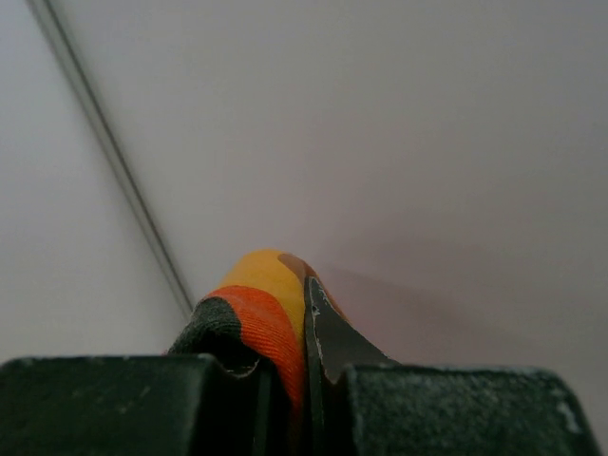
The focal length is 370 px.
Question: Estimate the camera's range to the spot at 98,154.
Answer: 26.8 inches

Question: Estimate the camera's range to the spot at 580,90.
Answer: 8.8 inches

Question: Estimate the camera's range to the spot at 394,244.
Answer: 14.5 inches

Question: Estimate the camera's range to the spot at 80,21.
Answer: 20.8 inches

Question: Estimate the camera's range to the spot at 411,218.
Answer: 13.4 inches

Question: Estimate the camera's range to the spot at 303,155.
Answer: 14.9 inches

Question: Guess how far the spot at 286,29 is from the lens.
Answer: 12.4 inches

